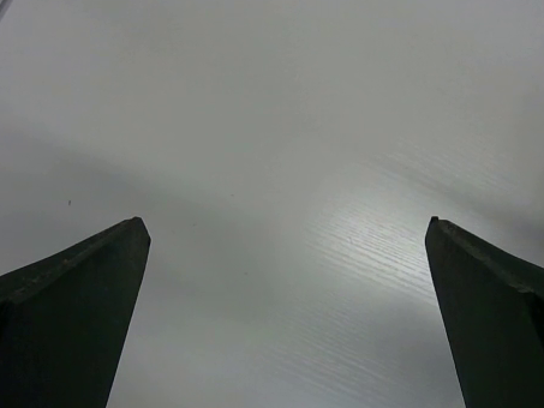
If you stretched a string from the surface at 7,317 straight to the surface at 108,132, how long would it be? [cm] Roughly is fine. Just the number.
27

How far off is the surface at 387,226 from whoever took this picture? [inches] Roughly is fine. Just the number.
14

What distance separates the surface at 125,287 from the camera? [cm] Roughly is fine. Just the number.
14

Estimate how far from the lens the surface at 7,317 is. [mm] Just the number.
86

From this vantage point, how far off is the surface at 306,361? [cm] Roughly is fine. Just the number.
33

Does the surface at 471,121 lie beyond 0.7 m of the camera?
No

